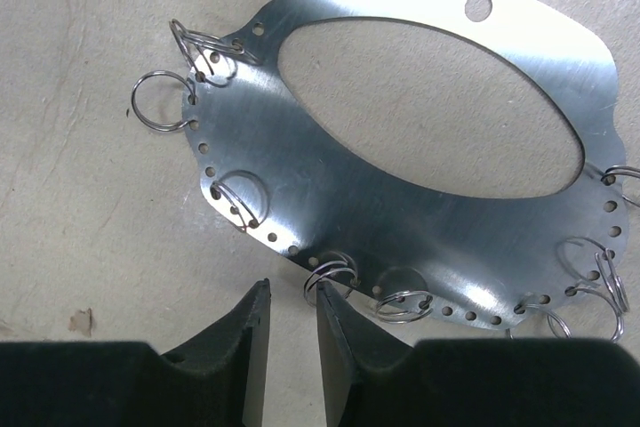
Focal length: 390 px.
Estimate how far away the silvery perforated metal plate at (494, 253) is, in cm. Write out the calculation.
True size ~ 15.6 cm
Edge pixels: (199, 164), (622, 164)
Apparent size = 622 - 199 = 423 px
Depth = focal length * true size / apparent size = 390 * 15.6 / 423 = 14.4 cm
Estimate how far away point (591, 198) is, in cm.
13.8
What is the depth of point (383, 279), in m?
0.159
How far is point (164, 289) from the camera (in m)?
0.178
